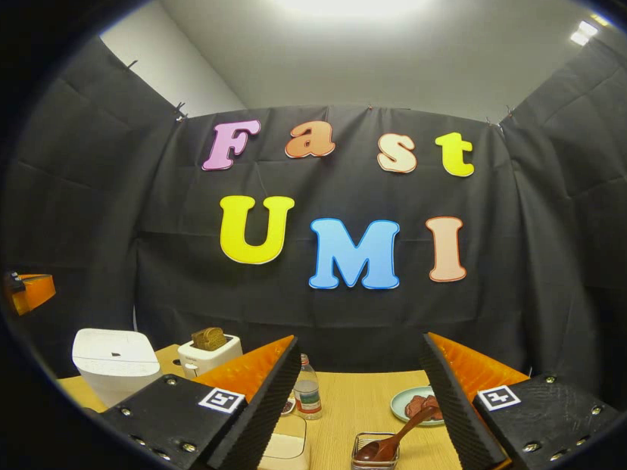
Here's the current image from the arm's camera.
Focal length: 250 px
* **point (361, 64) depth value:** 189.9 centimetres
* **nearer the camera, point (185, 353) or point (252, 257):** point (185, 353)
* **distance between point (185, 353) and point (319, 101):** 310.9 centimetres
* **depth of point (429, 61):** 159.3 centimetres
